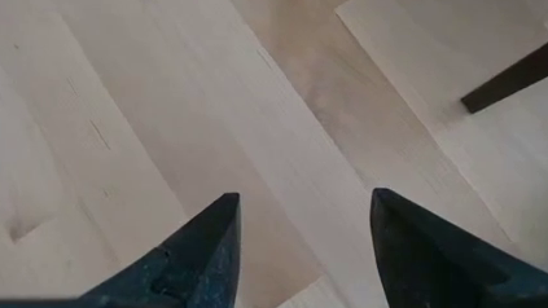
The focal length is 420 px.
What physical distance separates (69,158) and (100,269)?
6.8 cm

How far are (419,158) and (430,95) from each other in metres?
0.038

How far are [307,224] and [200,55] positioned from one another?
0.120m

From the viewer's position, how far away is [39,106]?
0.254 meters

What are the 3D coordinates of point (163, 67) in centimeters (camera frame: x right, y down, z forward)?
(-6.7, -5.3, 25.4)

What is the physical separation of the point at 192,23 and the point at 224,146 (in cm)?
8.0

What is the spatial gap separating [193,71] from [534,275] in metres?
0.218

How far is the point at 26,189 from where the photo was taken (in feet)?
0.813

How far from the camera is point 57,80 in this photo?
10.08 inches

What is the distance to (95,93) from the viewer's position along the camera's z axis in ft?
0.833

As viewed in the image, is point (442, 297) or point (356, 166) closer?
point (442, 297)

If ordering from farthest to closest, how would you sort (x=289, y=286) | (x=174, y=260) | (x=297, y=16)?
1. (x=297, y=16)
2. (x=289, y=286)
3. (x=174, y=260)

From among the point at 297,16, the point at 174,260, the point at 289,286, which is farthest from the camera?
the point at 297,16

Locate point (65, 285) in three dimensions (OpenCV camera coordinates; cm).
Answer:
(-12.0, 7.5, 23.9)

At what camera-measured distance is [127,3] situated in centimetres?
26.1

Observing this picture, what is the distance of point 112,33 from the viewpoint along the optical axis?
0.259m

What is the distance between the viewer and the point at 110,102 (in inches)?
9.95

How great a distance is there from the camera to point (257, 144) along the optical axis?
24.6cm

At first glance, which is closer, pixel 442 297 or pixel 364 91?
pixel 442 297

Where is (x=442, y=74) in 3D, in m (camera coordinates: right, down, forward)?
(0.098, -0.047, 0.246)

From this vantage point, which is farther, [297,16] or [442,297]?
[297,16]

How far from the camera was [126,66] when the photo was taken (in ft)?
0.838

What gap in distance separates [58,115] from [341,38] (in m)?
0.178
